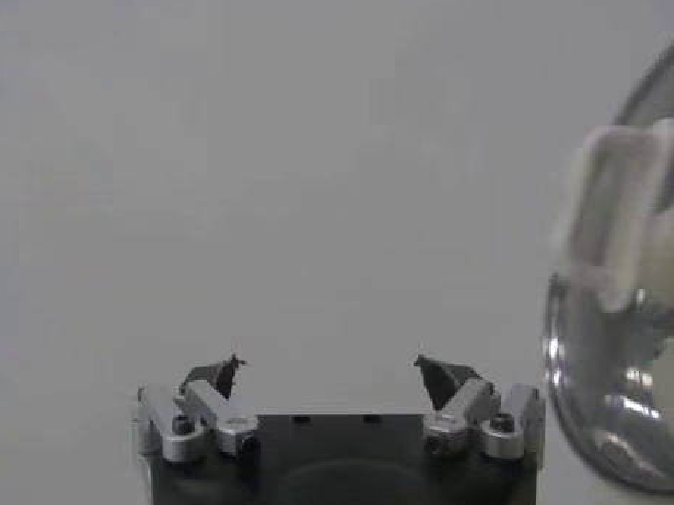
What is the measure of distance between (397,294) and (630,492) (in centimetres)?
33.6

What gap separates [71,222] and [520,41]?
59.7 cm

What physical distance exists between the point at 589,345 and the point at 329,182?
33.1 cm

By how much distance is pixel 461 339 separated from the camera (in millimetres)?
587

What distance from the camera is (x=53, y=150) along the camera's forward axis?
1.898 ft

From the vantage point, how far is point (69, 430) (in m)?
0.56

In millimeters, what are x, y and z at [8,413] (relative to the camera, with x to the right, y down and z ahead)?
(-399, 195, 553)

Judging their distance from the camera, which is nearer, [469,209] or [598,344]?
[598,344]

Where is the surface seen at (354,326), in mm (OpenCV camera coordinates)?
(20, 88, 580)

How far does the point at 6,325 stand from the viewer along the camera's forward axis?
563 mm

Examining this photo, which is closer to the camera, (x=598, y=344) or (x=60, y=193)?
(x=598, y=344)

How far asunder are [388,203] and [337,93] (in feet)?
0.49

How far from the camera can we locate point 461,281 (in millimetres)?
591

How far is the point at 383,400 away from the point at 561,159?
1.185 feet

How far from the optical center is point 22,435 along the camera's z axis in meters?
0.55

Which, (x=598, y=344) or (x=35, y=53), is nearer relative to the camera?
(x=598, y=344)

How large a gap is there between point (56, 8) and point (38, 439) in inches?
21.12

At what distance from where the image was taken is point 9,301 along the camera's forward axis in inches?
22.28

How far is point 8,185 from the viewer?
575mm

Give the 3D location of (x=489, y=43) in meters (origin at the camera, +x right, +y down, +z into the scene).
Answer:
(0.186, -0.257, 0.607)

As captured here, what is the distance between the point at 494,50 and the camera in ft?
1.99
